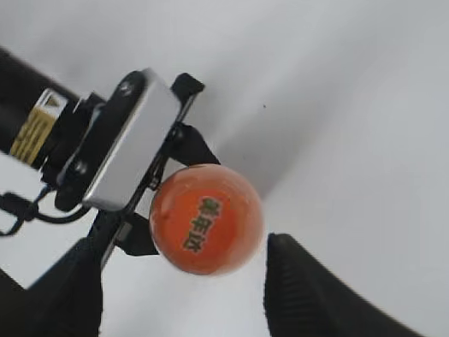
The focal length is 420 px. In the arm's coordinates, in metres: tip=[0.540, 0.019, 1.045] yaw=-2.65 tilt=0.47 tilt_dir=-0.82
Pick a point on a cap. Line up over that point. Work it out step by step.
Cap: at (206, 218)
Going straight down, the gripper lands at: (199, 248)
Gap right in the picture ≈ 0.003 m
Gap up in the picture ≈ 0.012 m
Picture right, in the arm's axes = (cos(yaw), sin(yaw)) = (cos(-2.65), sin(-2.65)) = (-0.882, -0.472)
Picture up, in the arm's axes = (-sin(yaw), cos(yaw)) = (0.472, -0.882)
Move = gap right × picture right + gap up × picture up = 0.003 × (-0.882, -0.472) + 0.012 × (0.472, -0.882) = (0.003, -0.012) m
New position = tip + move = (0.540, 0.019) + (0.003, -0.012) = (0.543, 0.007) m
Distance to move = √(0.003² + (-0.012)²) = 0.012 m
Lined up before moving (within 0.02 m)? 0.012 < 0.02, so yes
